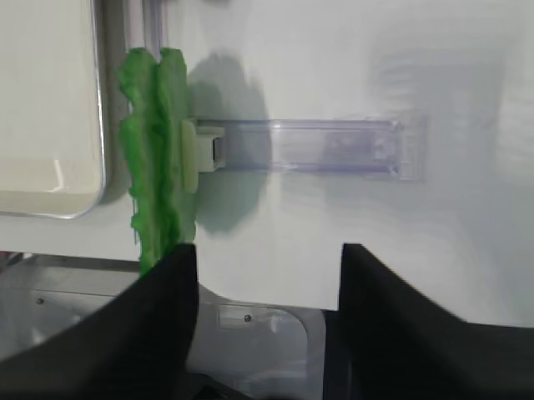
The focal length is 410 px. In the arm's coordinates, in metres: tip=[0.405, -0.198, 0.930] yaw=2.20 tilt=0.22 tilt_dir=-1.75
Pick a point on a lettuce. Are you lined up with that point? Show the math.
Lettuce: at (154, 184)
Spot straight below the gripper: (301, 175)
Gap right in the image ≈ -0.056 m
Gap up in the image ≈ 0.013 m (measured in the arm's xy plane; from this camera angle, the point appears below the landing spot)
Image right, in the arm's axes = (cos(yaw), sin(yaw)) = (cos(2.20), sin(2.20)) = (-0.589, 0.808)
Image up, in the arm's axes = (-sin(yaw), cos(yaw)) = (-0.808, -0.589)
Move = gap right · image right + gap up · image up = -0.056 · (-0.589, 0.808) + 0.013 · (-0.808, -0.589) = (0.022, -0.053) m
Goal = tip + move = (0.405, -0.198) + (0.022, -0.053) = (0.427, -0.251) m
Distance to move = √(0.022² + (-0.053)²) = 0.057 m
Lined up (within 0.02 m)? 0.057 ≥ 0.02, so no
